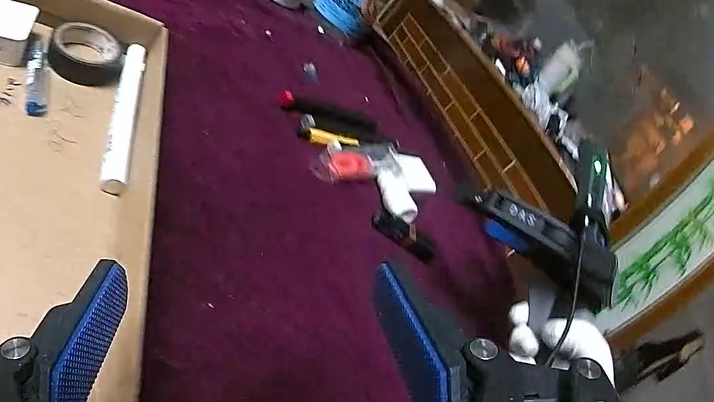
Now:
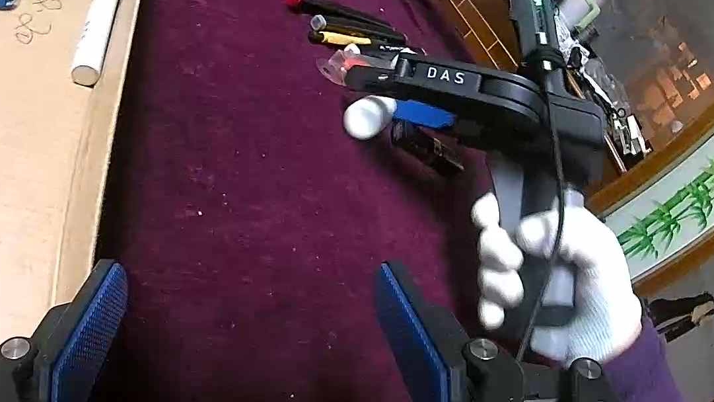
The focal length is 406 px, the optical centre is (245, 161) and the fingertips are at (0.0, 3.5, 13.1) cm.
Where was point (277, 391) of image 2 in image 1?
out of view
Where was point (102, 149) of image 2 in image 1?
[137, 261]
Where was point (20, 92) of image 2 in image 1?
[58, 201]
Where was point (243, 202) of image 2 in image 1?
[248, 297]
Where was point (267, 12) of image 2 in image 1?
[264, 115]
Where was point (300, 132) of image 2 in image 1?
[294, 234]
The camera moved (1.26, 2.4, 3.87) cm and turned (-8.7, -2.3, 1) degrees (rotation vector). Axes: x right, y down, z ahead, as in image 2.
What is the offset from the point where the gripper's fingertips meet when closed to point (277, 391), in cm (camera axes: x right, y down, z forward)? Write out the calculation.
Match in image 1: out of view, so can't triangulate
Depth ≈ 15.3 cm
Right of the camera ≈ 1.4 cm
Down from the camera ≈ 9.8 cm
Offset = (right, down, depth) - fingertips = (1.4, 9.8, 15.3) - (0.0, 3.5, 13.1) = (1.4, 6.3, 2.2) cm
Between the fingers? no
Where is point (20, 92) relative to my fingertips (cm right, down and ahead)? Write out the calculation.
Match in image 1: (58, 201)
Lens distortion: too large to triangulate
Depth ≈ 16.6 cm
Right of the camera ≈ -10.4 cm
Down from the camera ≈ -3.2 cm
Offset = (right, down, depth) - fingertips = (-10.4, -3.2, 16.6) - (0.0, 3.5, 13.1) = (-10.4, -6.7, 3.5) cm
Between the fingers? no
